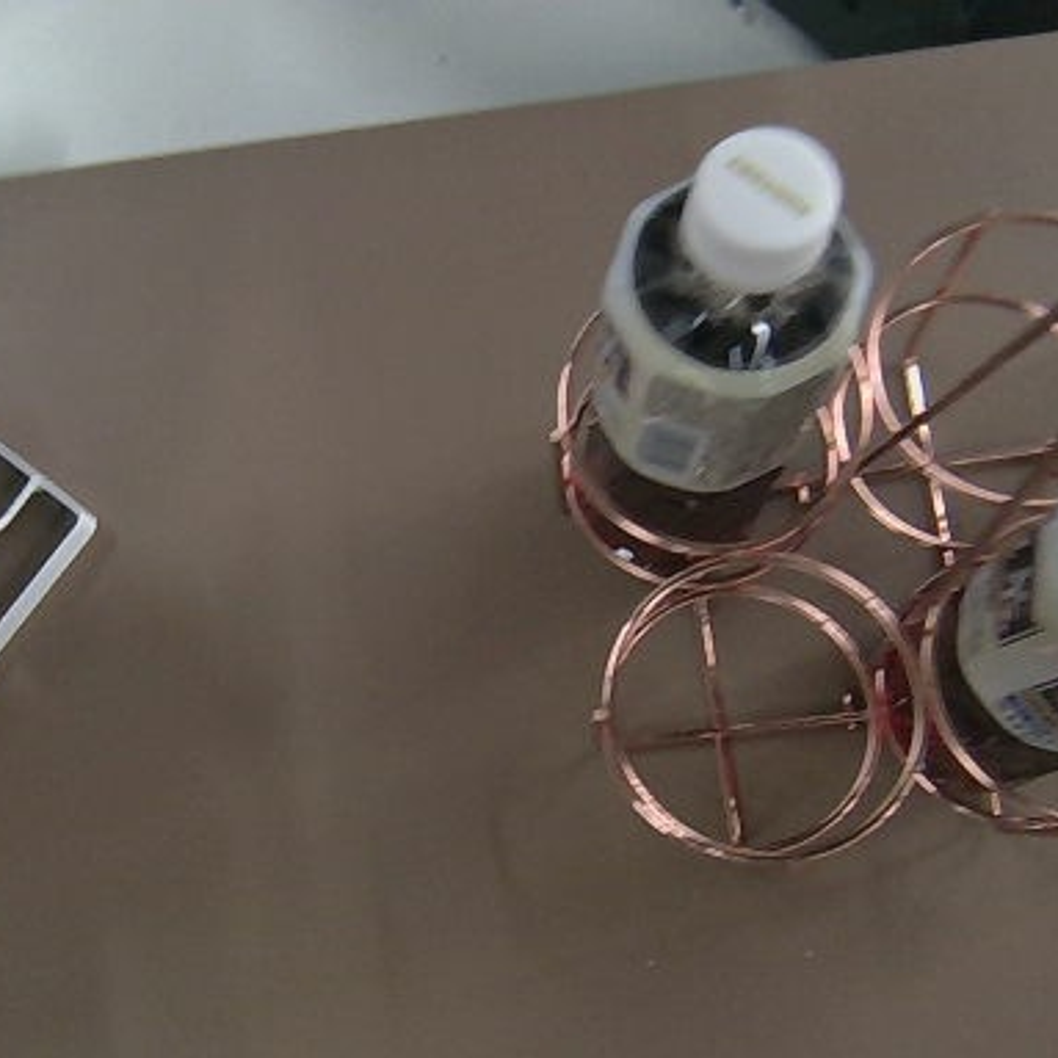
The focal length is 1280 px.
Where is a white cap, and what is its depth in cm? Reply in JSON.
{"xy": [766, 200], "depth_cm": 30.8}
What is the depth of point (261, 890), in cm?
51.7
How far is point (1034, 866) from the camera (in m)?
0.48
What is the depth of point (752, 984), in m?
0.48
